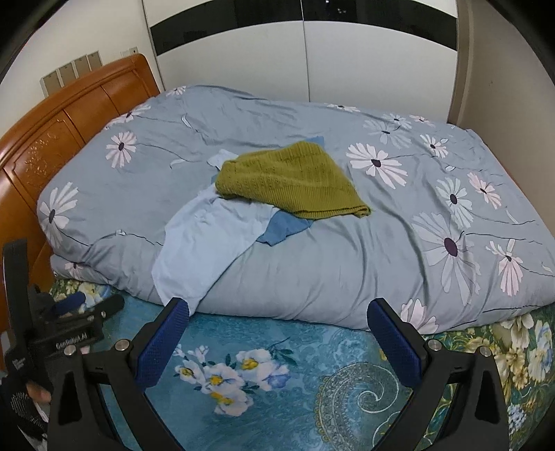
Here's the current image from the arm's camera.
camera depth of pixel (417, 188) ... 48 cm
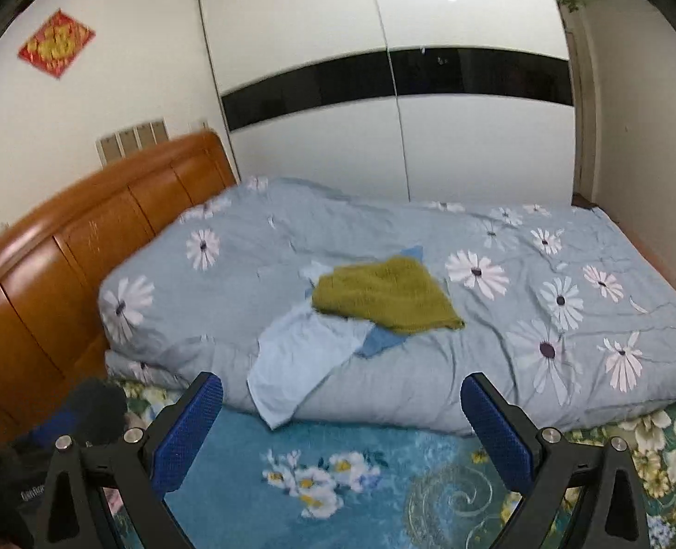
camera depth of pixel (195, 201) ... 113 cm
